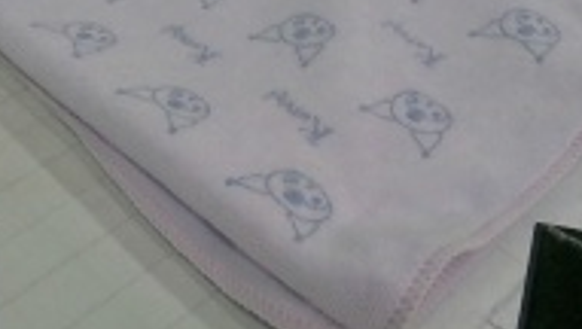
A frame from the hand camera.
Depth comparison of the spot at pixel <153, 284> and the spot at pixel <190, 59>: the farther is the spot at pixel <190, 59>.
The depth of the spot at pixel <4, 77> is 247mm.
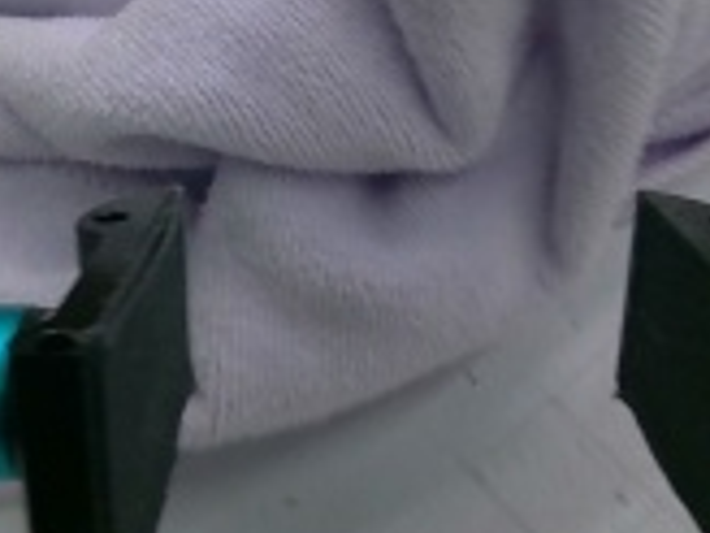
Depth comparison of the spot at pixel <201, 309> and the spot at pixel <642, 526>: the farther is the spot at pixel <642, 526>.
The depth of the spot at pixel <313, 192> is 132mm.
